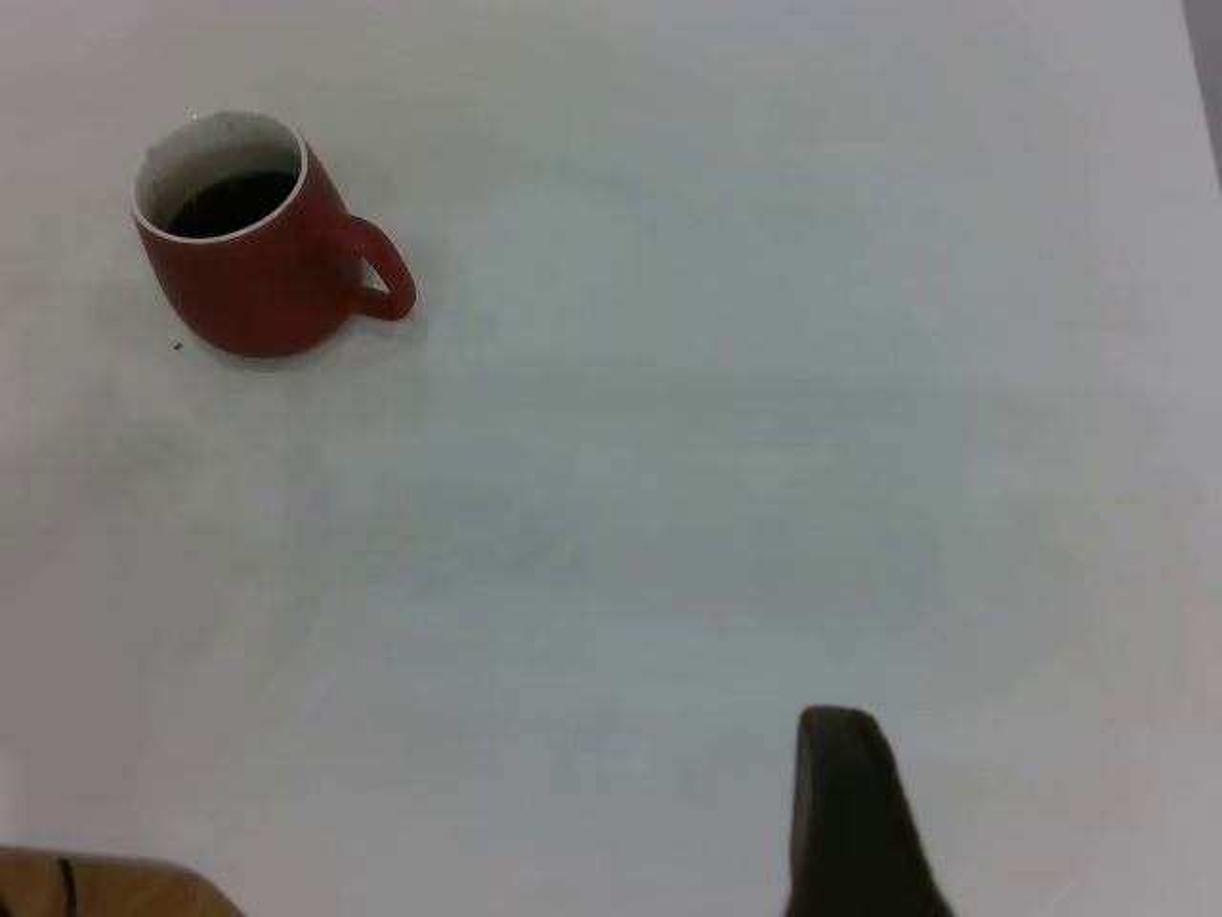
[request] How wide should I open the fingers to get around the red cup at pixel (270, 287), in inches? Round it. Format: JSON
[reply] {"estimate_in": 4}
